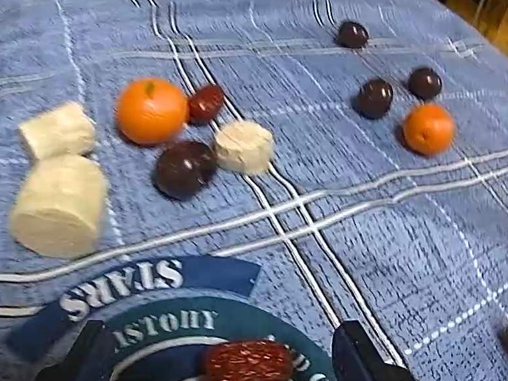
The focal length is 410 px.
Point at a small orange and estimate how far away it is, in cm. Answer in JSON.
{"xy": [153, 108], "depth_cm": 19.0}
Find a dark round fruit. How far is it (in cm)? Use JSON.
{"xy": [186, 165], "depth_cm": 17.8}
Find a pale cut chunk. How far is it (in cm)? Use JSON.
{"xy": [58, 209], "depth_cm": 14.0}
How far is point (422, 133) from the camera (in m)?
0.220
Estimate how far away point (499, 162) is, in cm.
24.2
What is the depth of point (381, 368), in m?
0.087
